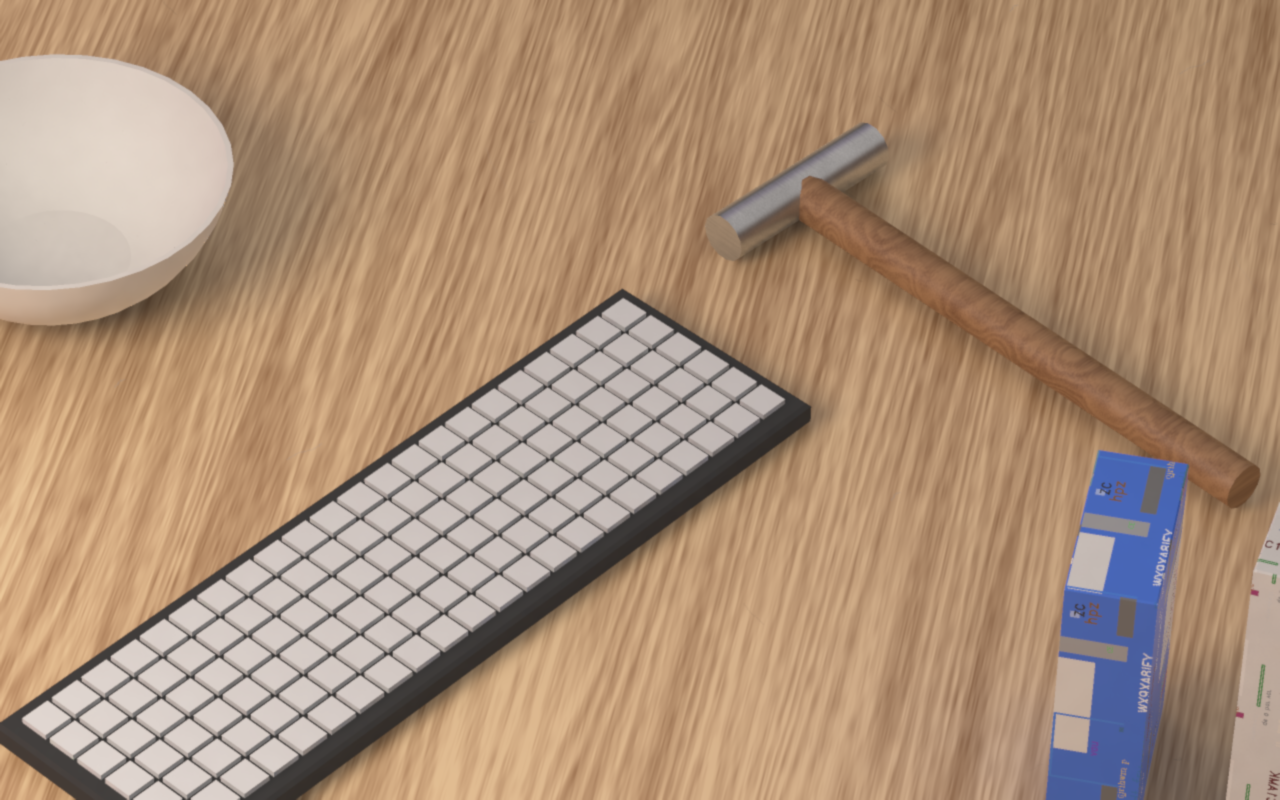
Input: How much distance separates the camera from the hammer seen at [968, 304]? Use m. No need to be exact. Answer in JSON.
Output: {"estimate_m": 2.9}
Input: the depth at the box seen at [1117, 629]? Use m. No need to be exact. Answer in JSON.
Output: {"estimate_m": 2.5}
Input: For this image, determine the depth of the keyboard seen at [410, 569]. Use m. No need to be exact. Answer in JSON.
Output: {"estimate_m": 2.7}
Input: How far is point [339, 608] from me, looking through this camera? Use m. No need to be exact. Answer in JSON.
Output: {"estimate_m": 2.7}
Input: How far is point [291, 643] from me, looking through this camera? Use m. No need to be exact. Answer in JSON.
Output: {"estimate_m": 2.7}
